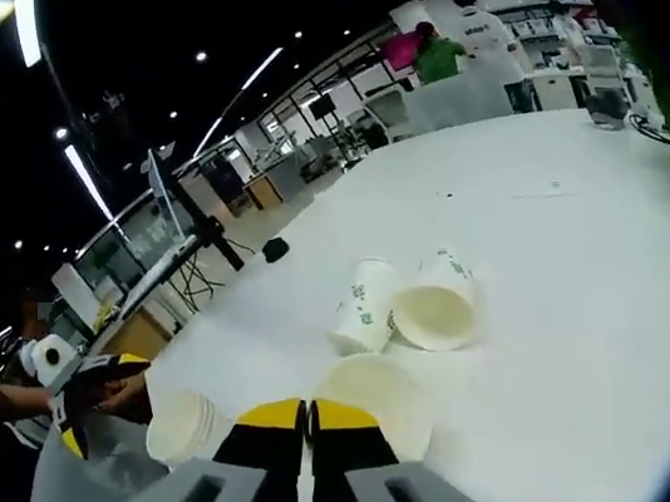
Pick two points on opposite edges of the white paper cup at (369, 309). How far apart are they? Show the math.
True size: about 4.7 cm
Edges: (344, 300), (391, 318)
Apparent size = sqrt((391 - 344)^2 + (318 - 300)^2) = 50 px
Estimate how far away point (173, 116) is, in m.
3.593
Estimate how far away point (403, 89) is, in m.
1.306
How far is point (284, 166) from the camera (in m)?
4.829
